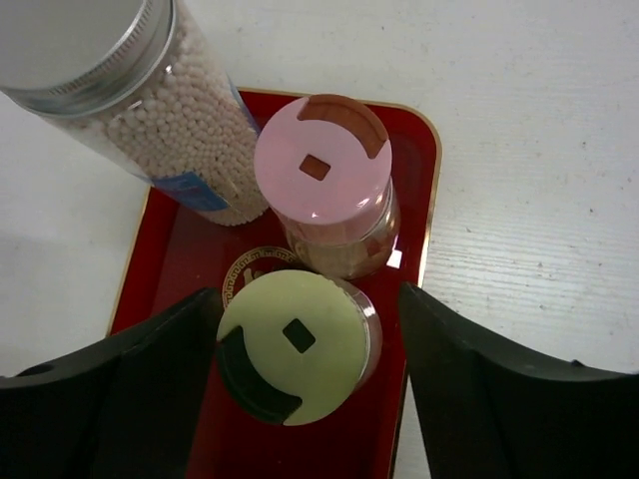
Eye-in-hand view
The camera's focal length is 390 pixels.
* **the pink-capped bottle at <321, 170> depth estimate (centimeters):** 12.7
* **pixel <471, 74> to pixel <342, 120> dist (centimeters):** 16.0
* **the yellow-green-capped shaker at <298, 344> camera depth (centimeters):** 11.8
